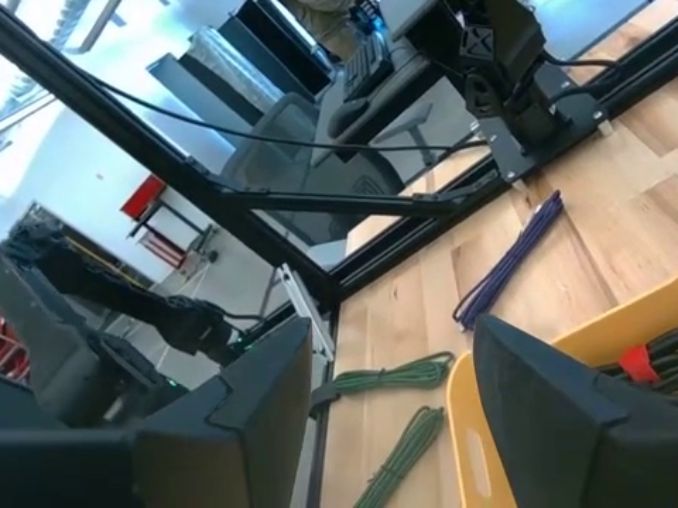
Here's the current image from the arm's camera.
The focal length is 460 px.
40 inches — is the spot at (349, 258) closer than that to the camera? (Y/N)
Y
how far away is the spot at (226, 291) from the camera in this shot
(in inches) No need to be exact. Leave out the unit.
157
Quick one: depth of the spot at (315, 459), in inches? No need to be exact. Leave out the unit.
20
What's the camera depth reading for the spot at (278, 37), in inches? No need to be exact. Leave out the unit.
192
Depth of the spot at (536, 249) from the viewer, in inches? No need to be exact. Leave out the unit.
18
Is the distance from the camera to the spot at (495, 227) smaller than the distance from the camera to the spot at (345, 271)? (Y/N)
Y
